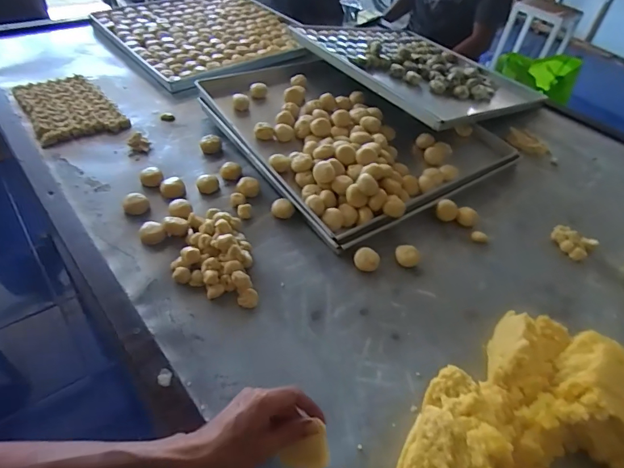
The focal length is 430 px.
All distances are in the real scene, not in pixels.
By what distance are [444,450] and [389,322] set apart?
0.687ft

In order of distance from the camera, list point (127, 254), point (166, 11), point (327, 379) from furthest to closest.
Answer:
1. point (166, 11)
2. point (127, 254)
3. point (327, 379)

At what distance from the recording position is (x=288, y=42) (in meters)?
1.150

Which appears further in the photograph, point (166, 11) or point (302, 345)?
point (166, 11)

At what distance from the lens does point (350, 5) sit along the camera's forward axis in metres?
1.299

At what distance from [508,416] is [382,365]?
15.5 centimetres

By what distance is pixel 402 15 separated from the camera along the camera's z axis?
1.598 m

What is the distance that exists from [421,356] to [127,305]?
0.404m

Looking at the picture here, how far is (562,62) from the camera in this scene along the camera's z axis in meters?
1.331

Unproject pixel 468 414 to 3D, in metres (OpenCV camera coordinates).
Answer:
(0.162, 0.188, 0.446)

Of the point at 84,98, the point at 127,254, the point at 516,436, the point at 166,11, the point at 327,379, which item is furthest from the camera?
the point at 166,11

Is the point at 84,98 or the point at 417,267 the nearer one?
the point at 417,267

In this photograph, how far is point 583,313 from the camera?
2.121ft

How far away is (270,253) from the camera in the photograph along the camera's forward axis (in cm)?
67.6

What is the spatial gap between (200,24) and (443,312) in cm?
104.6

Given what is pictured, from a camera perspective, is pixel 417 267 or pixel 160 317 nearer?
pixel 160 317

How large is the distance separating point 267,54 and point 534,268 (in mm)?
827

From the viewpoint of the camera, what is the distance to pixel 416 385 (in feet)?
1.791

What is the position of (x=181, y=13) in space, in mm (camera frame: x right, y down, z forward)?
(-384, -649, 1245)

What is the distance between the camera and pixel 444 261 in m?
0.699

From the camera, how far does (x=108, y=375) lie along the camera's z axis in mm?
1486

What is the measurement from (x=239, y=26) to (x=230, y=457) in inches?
45.98

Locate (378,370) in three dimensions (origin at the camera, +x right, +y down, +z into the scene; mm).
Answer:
(86, 177, 558)
